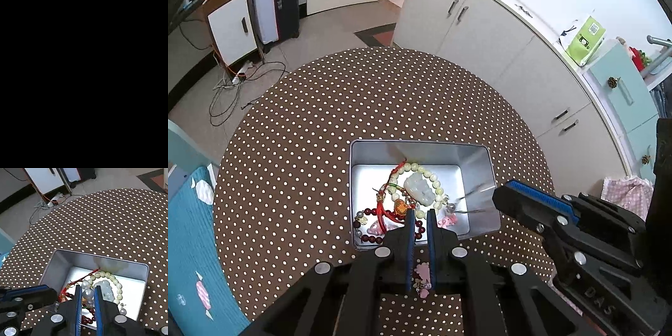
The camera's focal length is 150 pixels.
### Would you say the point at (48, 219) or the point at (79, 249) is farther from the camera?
point at (48, 219)

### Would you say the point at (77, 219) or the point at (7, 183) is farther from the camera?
point at (7, 183)

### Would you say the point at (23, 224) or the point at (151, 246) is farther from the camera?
point at (23, 224)

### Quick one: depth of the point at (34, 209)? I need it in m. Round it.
1.74

